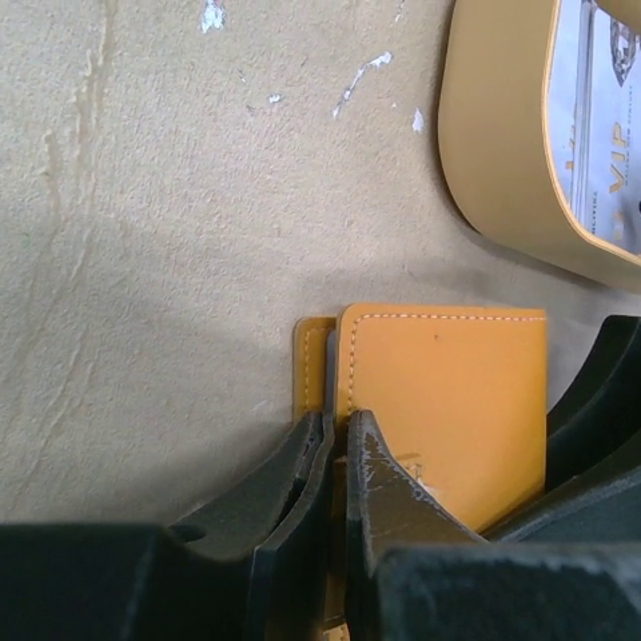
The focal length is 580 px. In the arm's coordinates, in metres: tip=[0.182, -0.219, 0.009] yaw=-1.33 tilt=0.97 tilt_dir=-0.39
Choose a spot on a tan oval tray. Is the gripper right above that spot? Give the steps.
Tan oval tray: at (512, 200)
Going straight down, the gripper lands at: (307, 412)
Error right in the image ≈ 0.055 m
Error up in the image ≈ 0.059 m
Image right, in the arm's axes = (cos(yaw), sin(yaw)) = (cos(-1.33), sin(-1.33)) = (0.238, -0.971)
Image up, in the arm's axes = (-sin(yaw), cos(yaw)) = (0.971, 0.238)
Move = error right · image right + error up · image up = 0.055 · (0.238, -0.971) + 0.059 · (0.971, 0.238) = (0.070, -0.039) m
Target = tip + move = (0.182, -0.219) + (0.070, -0.039) = (0.252, -0.258) m
Distance to move = √(0.070² + (-0.039)²) = 0.080 m
Lined up (within 0.02 m)? 0.080 ≥ 0.02, so no
